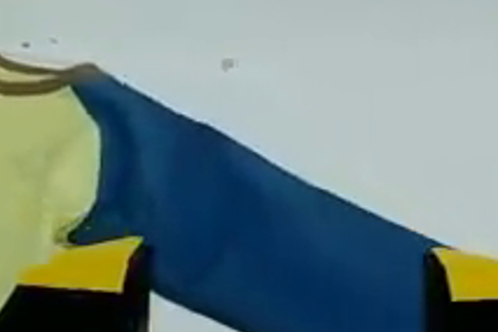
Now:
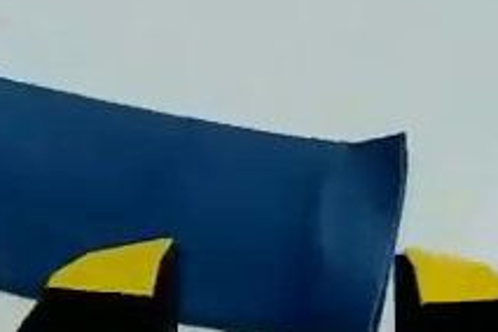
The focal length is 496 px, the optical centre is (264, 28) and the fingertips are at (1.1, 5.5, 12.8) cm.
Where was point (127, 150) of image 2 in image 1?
[385, 258]
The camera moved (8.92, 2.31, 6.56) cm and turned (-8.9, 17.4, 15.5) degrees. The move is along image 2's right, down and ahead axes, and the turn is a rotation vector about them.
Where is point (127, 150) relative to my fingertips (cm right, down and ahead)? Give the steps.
In image 1: (385, 258)
Lens distortion: too large to triangulate
Depth by eye ≈ 20.9 cm
Right of the camera ≈ -6.1 cm
Down from the camera ≈ 5.4 cm
From the fingertips = (right, down, depth) - fingertips = (-6.1, 5.4, 20.9) - (1.1, 5.5, 12.8) = (-7.2, -0.1, 8.1) cm
Between the fingers? no
